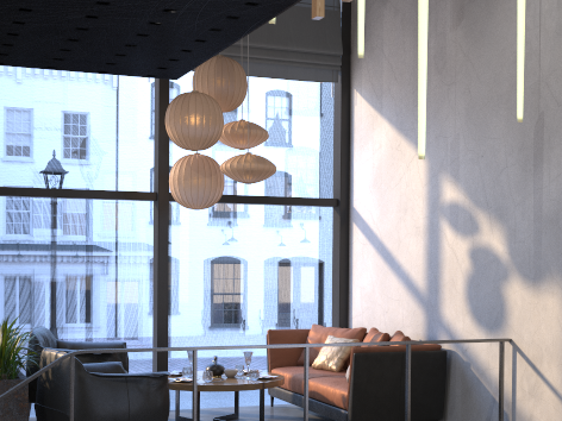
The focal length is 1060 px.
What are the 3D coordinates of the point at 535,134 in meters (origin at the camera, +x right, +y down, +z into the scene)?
(1.80, -0.54, 7.39)

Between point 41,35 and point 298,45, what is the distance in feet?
29.2

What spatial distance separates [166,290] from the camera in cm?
999

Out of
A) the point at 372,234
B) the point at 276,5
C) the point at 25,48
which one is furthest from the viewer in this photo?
the point at 372,234

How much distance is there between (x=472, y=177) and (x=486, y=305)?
40.4 inches

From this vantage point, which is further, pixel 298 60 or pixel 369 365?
pixel 298 60

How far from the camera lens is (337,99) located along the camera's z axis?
10.7 m

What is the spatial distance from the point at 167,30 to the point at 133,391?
6.39 m

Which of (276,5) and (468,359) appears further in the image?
(468,359)

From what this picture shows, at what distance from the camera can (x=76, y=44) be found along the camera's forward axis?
1729 mm

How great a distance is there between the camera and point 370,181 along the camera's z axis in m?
10.1

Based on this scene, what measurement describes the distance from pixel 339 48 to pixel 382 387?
382 cm

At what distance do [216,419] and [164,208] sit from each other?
211cm

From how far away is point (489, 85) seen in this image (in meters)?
8.03

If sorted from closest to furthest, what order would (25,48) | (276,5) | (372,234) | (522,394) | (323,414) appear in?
(276,5) < (25,48) < (522,394) < (323,414) < (372,234)

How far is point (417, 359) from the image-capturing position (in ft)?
27.4

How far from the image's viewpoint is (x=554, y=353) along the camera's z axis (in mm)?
7062

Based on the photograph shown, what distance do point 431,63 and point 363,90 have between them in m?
1.46

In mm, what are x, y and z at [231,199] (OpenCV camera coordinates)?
(-466, -104, 10286)

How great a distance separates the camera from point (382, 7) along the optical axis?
9.98 meters

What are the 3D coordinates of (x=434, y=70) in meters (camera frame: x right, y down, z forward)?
(1.29, -1.18, 8.93)

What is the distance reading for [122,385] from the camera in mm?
7701

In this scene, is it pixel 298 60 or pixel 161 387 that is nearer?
pixel 161 387
